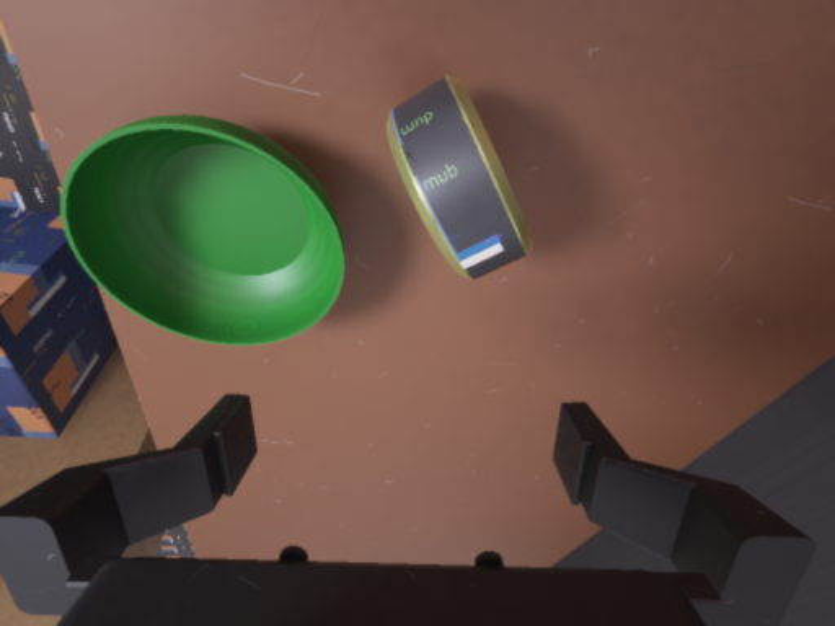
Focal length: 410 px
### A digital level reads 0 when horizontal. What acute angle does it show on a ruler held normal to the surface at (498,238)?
80°

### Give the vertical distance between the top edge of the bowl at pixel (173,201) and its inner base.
40 mm

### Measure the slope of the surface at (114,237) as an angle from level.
63°

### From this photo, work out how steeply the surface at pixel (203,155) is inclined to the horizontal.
0°

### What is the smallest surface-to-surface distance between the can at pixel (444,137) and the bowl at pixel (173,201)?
42 mm

